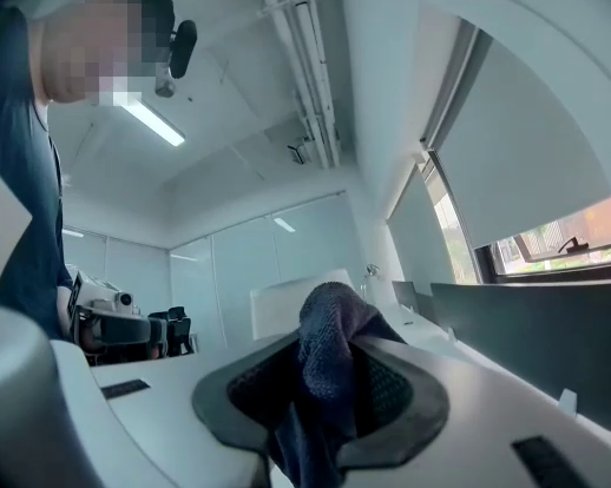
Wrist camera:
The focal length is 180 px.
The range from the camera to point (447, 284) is 571 mm.
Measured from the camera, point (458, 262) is 799 mm away.
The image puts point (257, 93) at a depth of 2139 mm.
